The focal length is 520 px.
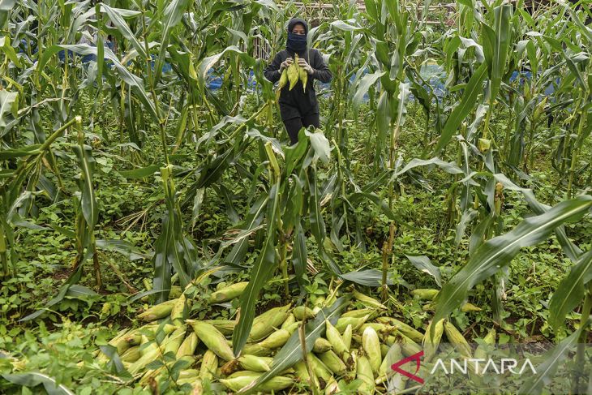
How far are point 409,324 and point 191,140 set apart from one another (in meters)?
3.27

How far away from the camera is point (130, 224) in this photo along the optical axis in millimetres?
4109

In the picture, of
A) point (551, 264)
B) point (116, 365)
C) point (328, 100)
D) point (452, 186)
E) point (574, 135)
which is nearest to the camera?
point (116, 365)

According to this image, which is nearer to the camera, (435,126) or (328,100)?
(435,126)

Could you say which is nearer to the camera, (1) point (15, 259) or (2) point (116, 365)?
(2) point (116, 365)

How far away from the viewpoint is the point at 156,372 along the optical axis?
2318 millimetres

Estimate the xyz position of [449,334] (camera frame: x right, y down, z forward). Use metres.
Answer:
(0.78, 0.69, 2.66)

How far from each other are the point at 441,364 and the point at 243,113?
489 cm

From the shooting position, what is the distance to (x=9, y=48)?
301 cm

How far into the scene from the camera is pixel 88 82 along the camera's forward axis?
3766mm

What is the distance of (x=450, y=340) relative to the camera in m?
2.65

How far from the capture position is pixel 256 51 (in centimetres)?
1087

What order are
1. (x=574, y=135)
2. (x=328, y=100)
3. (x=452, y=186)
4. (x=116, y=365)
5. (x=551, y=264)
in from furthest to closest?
(x=328, y=100) > (x=574, y=135) > (x=551, y=264) > (x=452, y=186) > (x=116, y=365)

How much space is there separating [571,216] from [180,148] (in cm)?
408

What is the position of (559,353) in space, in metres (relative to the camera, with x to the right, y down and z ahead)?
(1.01, 0.60, 2.02)

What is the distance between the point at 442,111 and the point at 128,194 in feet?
8.82

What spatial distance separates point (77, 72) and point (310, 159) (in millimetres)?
4988

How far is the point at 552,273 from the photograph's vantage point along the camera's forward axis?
10.6 ft

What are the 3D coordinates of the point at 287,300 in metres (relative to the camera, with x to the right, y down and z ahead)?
(-0.05, 0.61, 3.08)

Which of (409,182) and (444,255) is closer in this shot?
(444,255)

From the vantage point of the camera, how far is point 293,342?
2.56m

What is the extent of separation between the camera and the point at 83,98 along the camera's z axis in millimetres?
6730

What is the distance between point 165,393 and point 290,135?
10.7 feet
